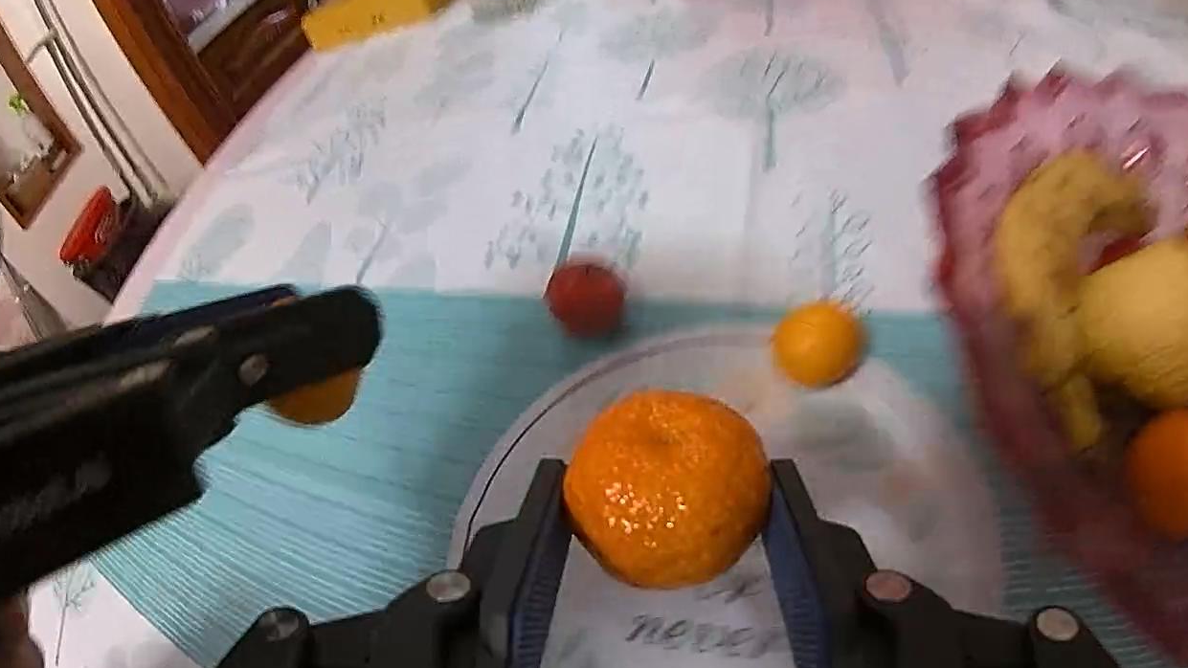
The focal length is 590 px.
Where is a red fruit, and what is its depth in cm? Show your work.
Location: (582, 296)
Edge pixels: (544, 293), (626, 301)
Span in pixels = sqrt((626 - 544)^2 + (301 - 293)^2) = 82 px
True span ≈ 3.4 cm
Distance = focal length * true span / span in pixels = 590 * 3.4 / 82 = 24.5 cm
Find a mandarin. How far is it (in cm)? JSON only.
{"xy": [667, 486], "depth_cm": 9.9}
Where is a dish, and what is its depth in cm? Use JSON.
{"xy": [1027, 477], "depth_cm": 12.5}
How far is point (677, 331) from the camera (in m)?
0.249
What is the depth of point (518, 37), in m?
0.442
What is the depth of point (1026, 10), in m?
0.370
